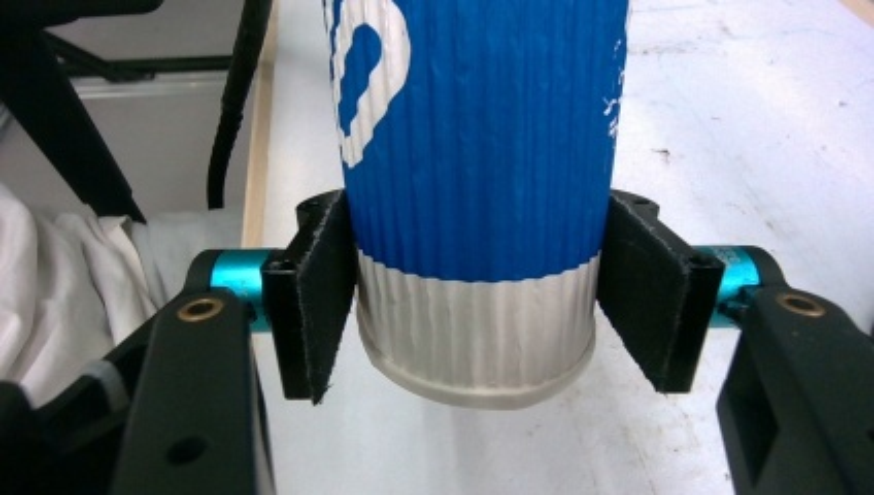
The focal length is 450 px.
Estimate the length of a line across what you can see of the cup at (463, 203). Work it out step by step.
True size ~ 5.1 cm
Edge pixels: (349, 203), (607, 203)
Apparent size = 607 - 349 = 258 px
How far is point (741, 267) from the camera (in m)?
0.080
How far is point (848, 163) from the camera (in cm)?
29.1
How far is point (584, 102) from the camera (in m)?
0.074
